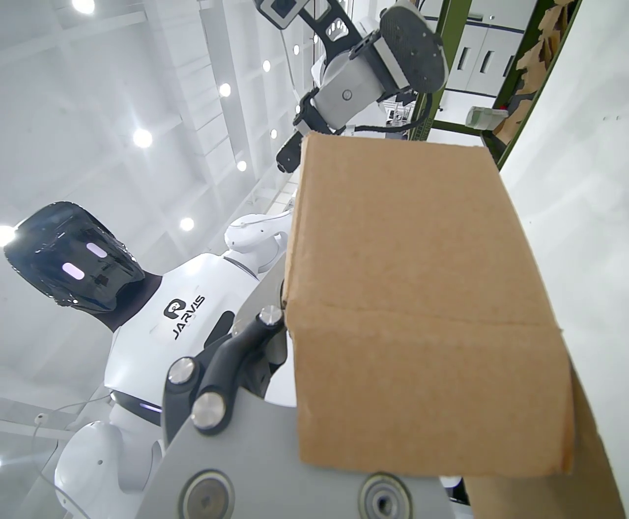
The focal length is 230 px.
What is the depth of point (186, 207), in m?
4.26
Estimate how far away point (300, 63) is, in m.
5.52
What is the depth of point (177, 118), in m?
3.85
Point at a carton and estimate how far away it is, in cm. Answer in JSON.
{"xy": [408, 295], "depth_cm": 6.0}
